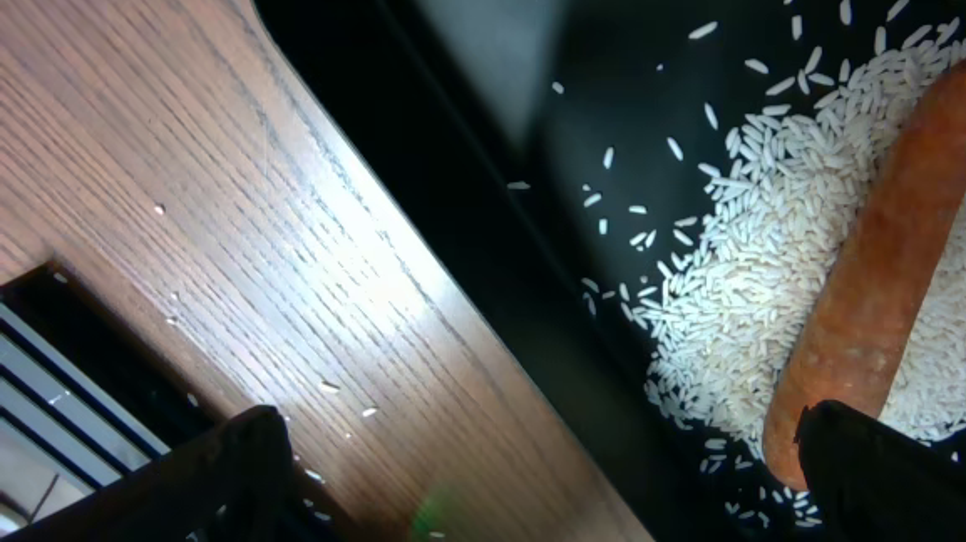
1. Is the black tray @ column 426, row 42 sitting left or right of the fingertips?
Left
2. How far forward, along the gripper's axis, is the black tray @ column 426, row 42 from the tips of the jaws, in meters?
0.085 meters
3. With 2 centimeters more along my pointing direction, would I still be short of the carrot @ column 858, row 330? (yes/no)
Yes
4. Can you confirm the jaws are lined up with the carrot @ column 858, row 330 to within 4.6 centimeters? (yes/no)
No
